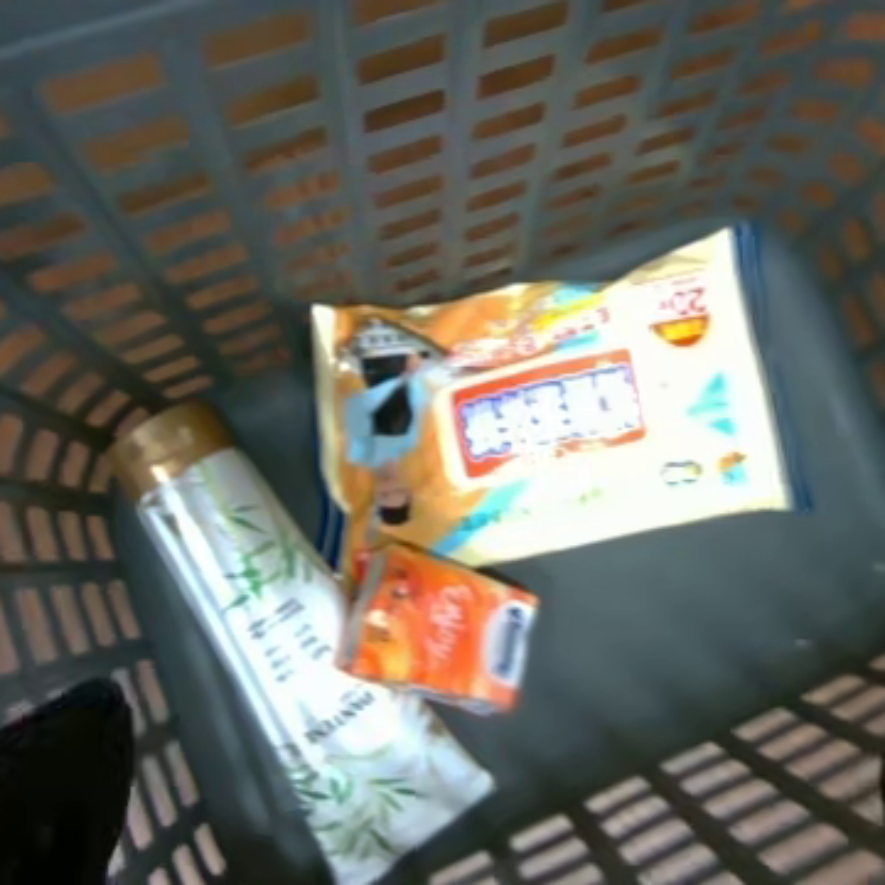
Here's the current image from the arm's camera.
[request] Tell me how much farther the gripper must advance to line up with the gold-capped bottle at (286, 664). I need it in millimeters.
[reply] 180 millimeters
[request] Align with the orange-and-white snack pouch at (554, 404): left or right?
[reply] right
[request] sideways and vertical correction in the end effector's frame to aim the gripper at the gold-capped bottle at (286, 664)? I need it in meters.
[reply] left: 0.085 meters, down: 0.150 meters
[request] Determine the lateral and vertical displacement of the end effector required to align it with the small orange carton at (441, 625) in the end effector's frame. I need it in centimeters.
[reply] left: 2.3 centimeters, down: 13.8 centimeters
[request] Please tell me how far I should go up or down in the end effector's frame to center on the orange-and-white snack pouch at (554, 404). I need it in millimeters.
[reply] down: 67 millimeters
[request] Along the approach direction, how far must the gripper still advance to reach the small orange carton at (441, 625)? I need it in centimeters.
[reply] 19.0 centimeters
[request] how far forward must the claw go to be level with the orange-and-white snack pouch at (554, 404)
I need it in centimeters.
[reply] 25.4 centimeters
